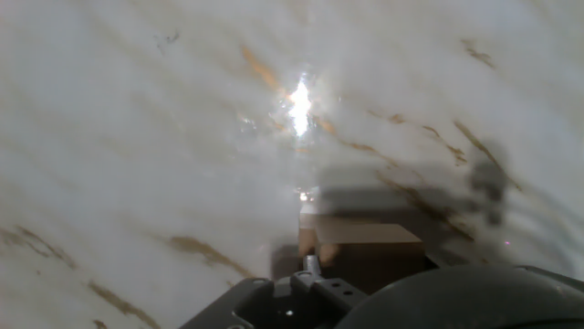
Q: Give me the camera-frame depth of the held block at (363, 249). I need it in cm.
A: 18.2 cm
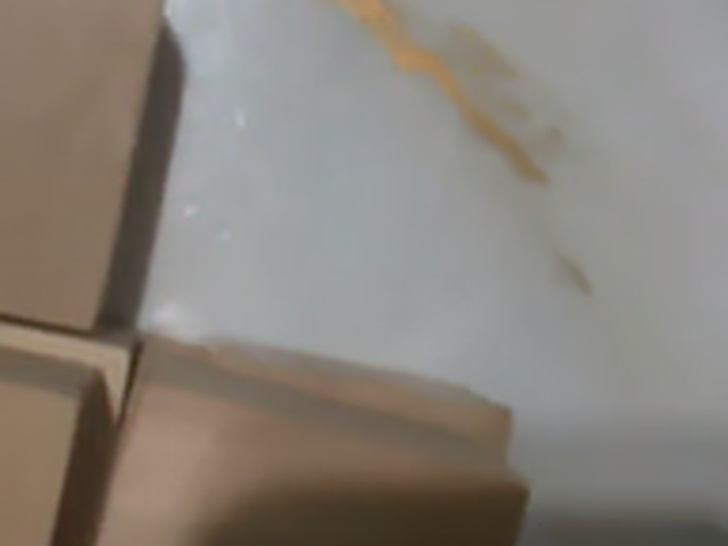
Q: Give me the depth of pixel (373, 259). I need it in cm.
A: 32.0 cm
